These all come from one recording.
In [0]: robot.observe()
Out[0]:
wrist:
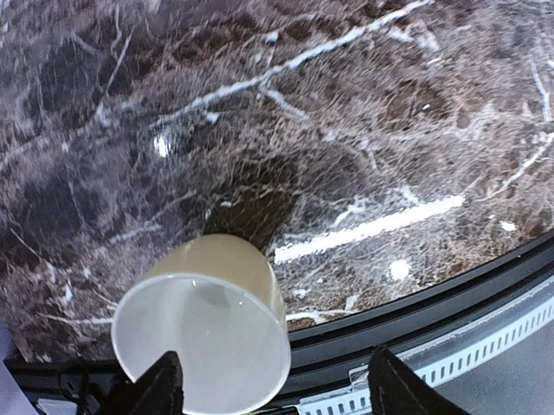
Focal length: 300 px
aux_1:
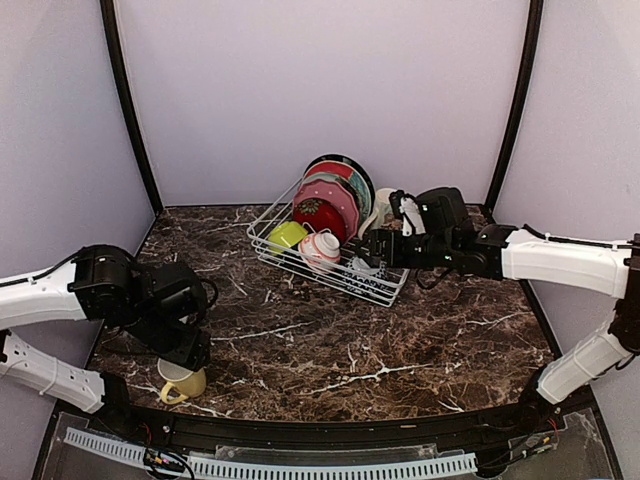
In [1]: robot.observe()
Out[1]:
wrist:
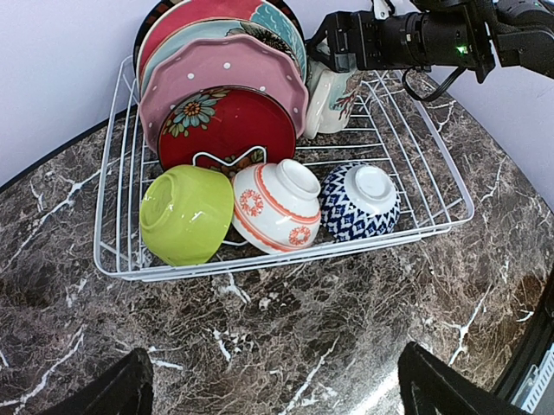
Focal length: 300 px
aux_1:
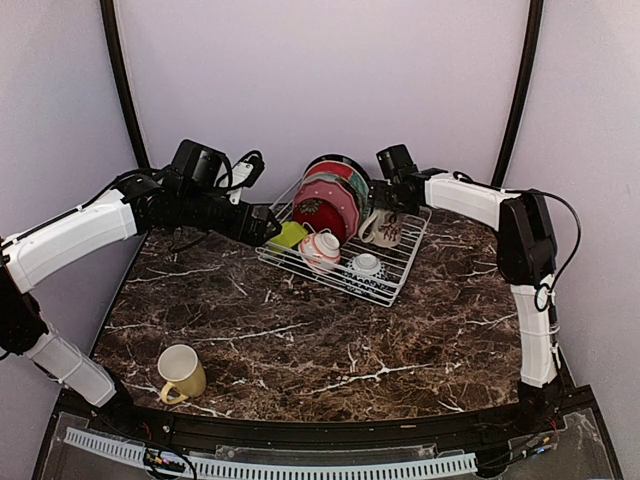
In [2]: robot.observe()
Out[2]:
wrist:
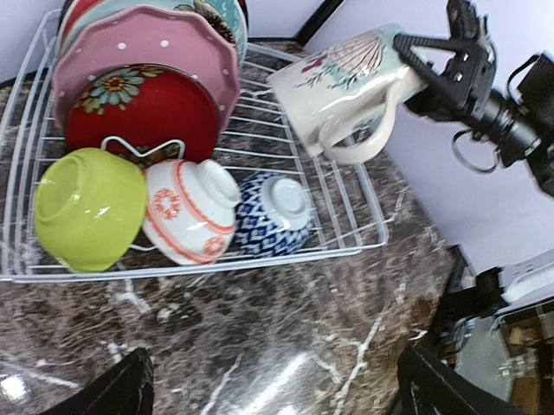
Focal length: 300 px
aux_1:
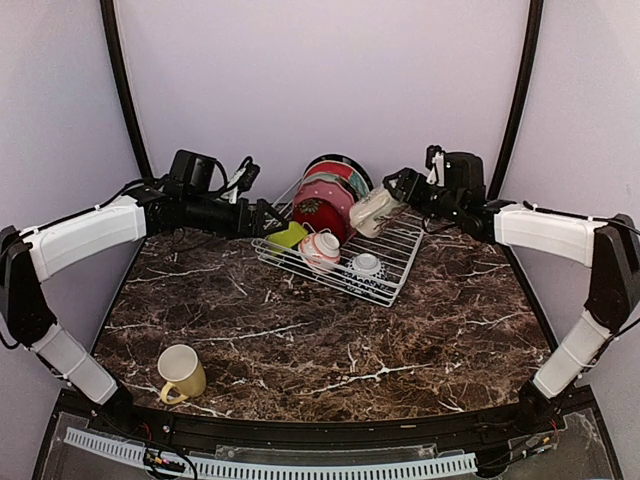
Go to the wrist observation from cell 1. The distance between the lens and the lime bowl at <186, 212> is twenty-six centimetres.
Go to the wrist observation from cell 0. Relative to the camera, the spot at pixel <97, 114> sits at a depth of nineteen centimetres.
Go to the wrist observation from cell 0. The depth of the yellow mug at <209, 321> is nineteen centimetres.
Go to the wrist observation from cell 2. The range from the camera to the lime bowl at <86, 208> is eighteen centimetres.
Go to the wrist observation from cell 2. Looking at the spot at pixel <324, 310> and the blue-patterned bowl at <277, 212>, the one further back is the spot at pixel <324, 310>.
